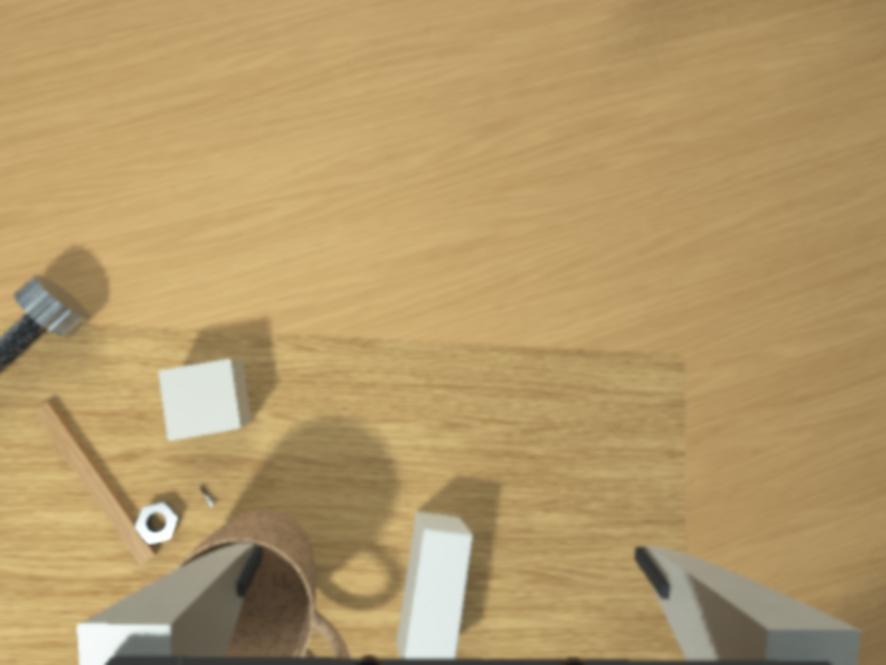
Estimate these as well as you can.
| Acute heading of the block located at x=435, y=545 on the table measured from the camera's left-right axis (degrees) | 81 |
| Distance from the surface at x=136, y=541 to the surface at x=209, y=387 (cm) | 13.4 |
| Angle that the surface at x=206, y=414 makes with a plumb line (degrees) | 90 |
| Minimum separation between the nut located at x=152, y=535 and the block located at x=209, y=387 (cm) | 5.1 |
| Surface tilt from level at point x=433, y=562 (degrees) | 1 |
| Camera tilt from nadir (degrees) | 10 |
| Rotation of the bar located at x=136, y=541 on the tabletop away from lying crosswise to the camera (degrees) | 54 |
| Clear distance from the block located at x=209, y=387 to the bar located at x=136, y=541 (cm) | 6.6 |
